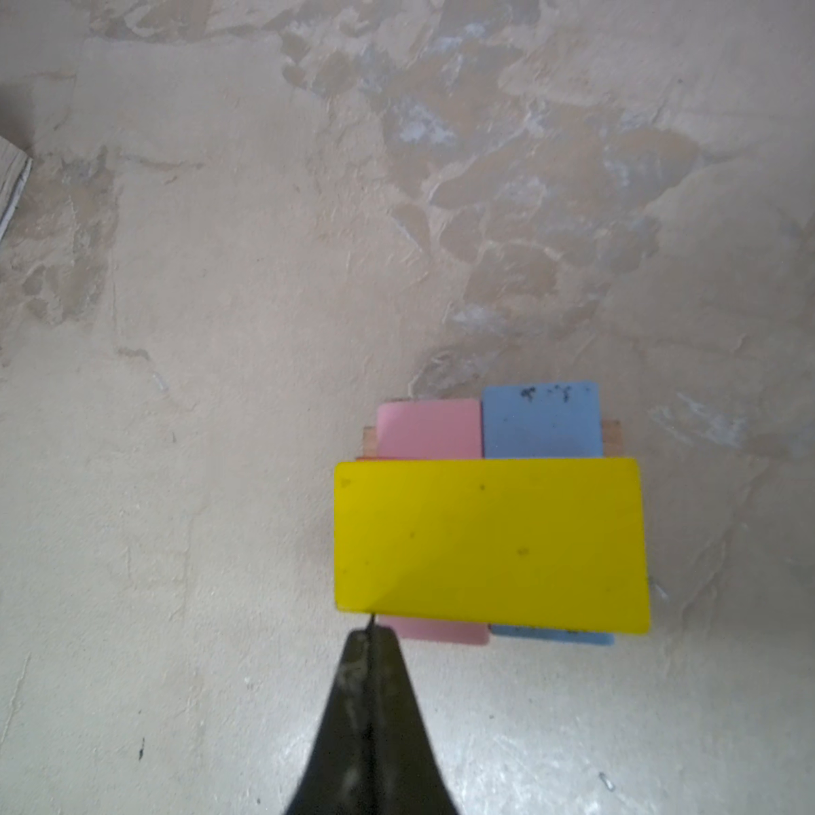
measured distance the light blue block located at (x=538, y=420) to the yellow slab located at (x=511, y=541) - 4.0 centimeters
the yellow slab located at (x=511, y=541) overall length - 6.0 centimeters
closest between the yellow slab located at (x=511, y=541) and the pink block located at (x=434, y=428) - the yellow slab
